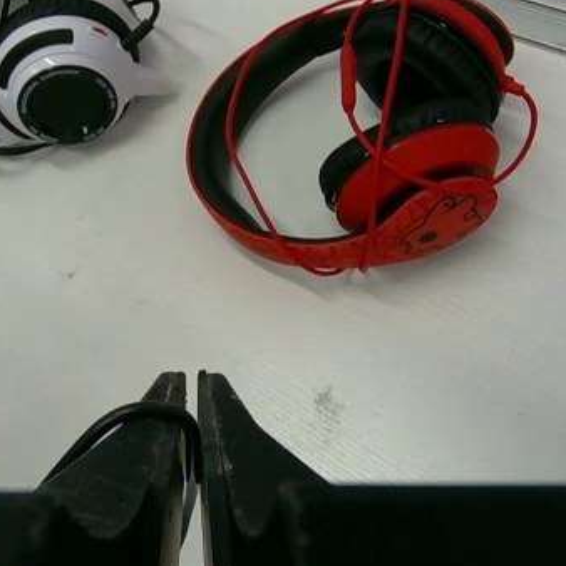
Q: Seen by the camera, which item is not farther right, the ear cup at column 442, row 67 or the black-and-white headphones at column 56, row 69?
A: The black-and-white headphones
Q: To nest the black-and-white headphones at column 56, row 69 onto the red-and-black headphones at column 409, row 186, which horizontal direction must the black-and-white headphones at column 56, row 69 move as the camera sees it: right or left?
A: Right
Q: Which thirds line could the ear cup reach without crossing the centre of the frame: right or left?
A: Right
